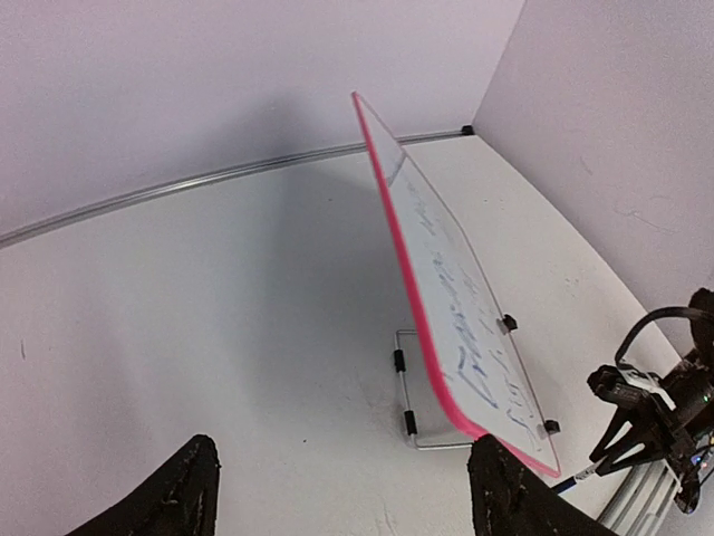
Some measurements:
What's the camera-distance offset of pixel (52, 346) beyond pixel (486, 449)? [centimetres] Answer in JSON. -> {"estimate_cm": 26.7}
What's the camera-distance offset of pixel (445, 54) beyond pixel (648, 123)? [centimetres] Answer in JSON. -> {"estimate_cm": 14.9}
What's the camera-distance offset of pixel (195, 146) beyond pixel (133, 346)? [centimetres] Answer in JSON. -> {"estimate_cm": 18.3}
